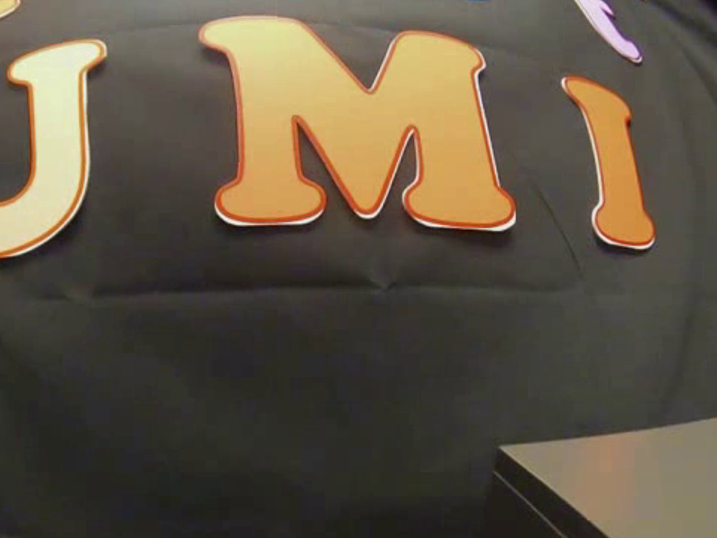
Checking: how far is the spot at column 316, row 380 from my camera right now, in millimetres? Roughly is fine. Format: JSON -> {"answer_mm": 516}
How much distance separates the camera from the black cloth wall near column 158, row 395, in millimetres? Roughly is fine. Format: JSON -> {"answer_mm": 477}
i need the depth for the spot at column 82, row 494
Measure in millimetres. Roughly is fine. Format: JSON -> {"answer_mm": 450}
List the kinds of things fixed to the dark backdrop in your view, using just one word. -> Letters
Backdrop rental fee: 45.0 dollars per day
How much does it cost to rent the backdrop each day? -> Renting the backdrop costs 45.0 dollars per day.
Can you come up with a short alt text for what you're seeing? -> Cut-out letters in orange and cream hang on a dark backdrop above the corner of a grey surface.
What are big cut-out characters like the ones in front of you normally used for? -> Spelling out words on displays
